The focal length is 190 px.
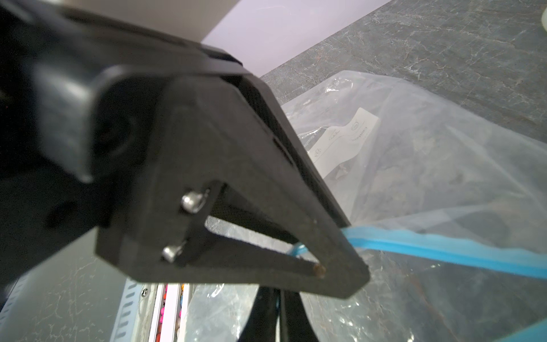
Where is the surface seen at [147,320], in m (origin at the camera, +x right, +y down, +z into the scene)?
(-0.172, 0.195, 0.255)

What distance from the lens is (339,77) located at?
34.6 centimetres

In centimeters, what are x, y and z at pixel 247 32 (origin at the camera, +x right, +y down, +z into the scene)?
(-7.1, -29.4, 46.0)

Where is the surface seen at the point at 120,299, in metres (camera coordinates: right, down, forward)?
(-0.237, 0.192, 0.291)

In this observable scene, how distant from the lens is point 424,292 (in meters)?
0.161

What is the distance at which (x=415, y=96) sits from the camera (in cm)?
26.2

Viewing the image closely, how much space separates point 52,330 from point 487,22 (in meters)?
0.806

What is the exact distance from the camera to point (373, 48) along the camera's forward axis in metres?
0.350

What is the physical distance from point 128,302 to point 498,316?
0.414 meters

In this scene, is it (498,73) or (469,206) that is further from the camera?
(498,73)

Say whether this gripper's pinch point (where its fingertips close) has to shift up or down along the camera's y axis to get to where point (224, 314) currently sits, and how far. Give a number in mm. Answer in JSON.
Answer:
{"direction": "down", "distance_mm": 110}

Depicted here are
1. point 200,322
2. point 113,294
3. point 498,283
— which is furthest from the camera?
point 113,294

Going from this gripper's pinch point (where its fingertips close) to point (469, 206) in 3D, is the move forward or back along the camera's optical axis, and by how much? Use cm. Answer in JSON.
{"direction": "forward", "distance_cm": 8.4}

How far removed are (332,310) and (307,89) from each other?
322 millimetres

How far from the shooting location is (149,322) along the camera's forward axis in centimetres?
25.3

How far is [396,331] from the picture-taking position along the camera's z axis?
0.156m

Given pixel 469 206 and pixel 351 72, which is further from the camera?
pixel 351 72

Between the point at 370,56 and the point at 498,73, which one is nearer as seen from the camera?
the point at 498,73

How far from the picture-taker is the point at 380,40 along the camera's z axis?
353 millimetres

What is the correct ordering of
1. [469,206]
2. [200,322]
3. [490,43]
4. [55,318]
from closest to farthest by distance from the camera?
[469,206] → [200,322] → [490,43] → [55,318]

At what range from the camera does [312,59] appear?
1.352 ft

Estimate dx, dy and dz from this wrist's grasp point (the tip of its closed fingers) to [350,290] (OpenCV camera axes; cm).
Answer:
(3.1, -0.3, -1.7)

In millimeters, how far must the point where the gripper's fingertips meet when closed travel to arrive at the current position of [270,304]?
28

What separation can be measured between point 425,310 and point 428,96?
0.233 meters

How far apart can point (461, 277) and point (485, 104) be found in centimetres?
18.5

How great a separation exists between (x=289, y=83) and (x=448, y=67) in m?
0.254

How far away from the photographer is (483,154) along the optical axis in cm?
19.5
